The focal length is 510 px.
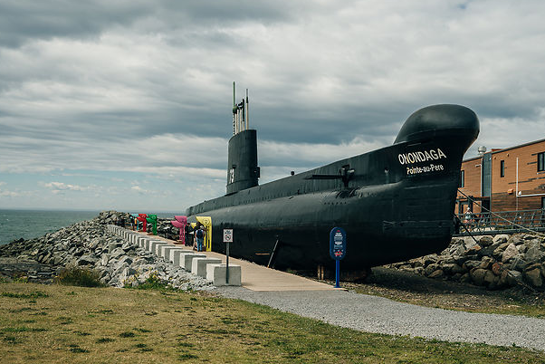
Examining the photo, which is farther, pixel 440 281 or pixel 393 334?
pixel 440 281

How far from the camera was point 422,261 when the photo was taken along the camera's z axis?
27.5 metres

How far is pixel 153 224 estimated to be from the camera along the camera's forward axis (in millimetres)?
50512

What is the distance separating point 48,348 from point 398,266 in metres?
22.6

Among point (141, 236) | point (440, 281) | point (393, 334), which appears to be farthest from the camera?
point (141, 236)

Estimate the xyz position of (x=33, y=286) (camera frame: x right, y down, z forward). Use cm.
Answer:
(-673, 294, 1412)

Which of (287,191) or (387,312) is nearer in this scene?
(387,312)

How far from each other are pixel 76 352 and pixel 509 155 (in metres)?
39.9

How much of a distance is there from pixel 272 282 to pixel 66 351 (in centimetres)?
1020

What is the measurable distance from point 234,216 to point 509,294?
1586 centimetres

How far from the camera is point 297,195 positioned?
78.5ft

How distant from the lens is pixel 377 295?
598 inches

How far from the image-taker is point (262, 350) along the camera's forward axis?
820 centimetres

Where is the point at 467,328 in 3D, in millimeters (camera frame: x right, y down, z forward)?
(4097, 3073, 10547)

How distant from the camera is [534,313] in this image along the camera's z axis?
519 inches

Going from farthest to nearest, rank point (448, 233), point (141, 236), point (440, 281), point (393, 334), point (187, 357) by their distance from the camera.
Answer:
point (141, 236) → point (440, 281) → point (448, 233) → point (393, 334) → point (187, 357)

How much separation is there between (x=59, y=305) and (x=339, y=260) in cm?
1040

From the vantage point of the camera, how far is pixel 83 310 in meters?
10.9

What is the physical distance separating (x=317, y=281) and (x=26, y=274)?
21364 millimetres

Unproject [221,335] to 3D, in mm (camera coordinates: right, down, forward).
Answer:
(-939, 2819, 9200)

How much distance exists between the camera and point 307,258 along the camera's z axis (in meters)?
21.1

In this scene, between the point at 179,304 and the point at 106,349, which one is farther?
the point at 179,304

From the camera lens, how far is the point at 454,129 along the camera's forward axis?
16.8m
